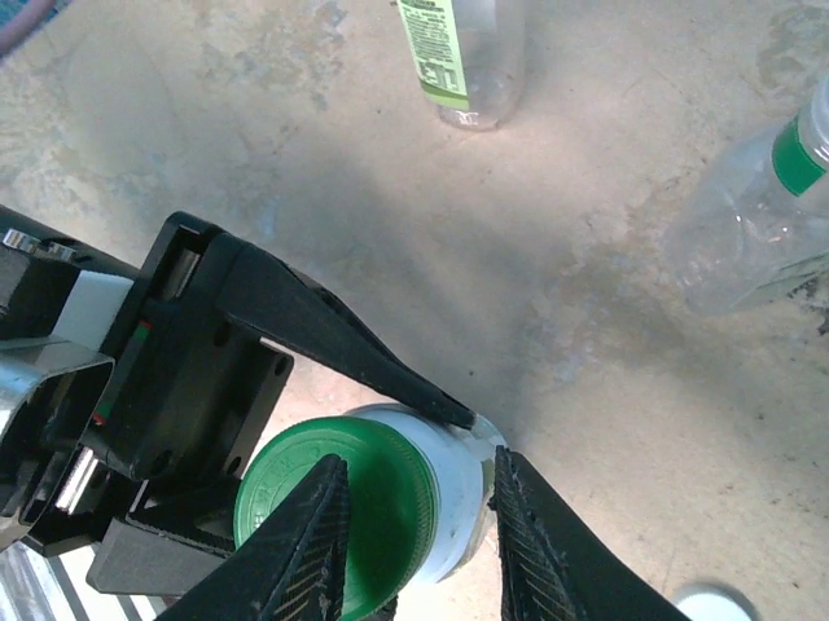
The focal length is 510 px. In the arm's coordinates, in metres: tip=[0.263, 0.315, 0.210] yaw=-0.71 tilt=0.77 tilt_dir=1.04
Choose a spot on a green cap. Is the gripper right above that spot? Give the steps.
Green cap: at (393, 488)
Where the gripper would land: (432, 477)
Gap right in the image ~ -0.007 m
Gap up in the image ~ -0.002 m
Image right, in the arm's axes = (cos(yaw), sin(yaw)) = (cos(-0.71), sin(-0.71)) = (0.758, -0.652)
Image up, in the arm's axes = (-sin(yaw), cos(yaw)) = (0.652, 0.758)
Move = gap right * image right + gap up * image up = -0.007 * (0.758, -0.652) + (-0.002) * (0.652, 0.758) = (-0.007, 0.003) m
Goal = tip + move = (0.263, 0.315) + (-0.007, 0.003) = (0.256, 0.318) m
Length of the move = sqrt((-0.007)**2 + 0.003**2) = 0.008 m
Lined up (within 0.02 m)? 0.008 < 0.02, so yes
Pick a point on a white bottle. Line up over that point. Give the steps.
White bottle: at (746, 242)
Where the gripper would land: (432, 477)
Gap right in the image ~ 0.116 m
Gap up in the image ~ 0.088 m
Image right, in the arm's axes = (cos(yaw), sin(yaw)) = (cos(-0.71), sin(-0.71)) = (0.758, -0.652)
Image up, in the arm's axes = (-sin(yaw), cos(yaw)) = (0.652, 0.758)
Move = gap right * image right + gap up * image up = 0.116 * (0.758, -0.652) + 0.088 * (0.652, 0.758) = (0.145, -0.009) m
Goal = tip + move = (0.263, 0.315) + (0.145, -0.009) = (0.408, 0.306) m
Length of the move = sqrt(0.145**2 + (-0.009)**2) = 0.145 m
Already lined up (within 0.02 m)? 0.145 >= 0.02, so no
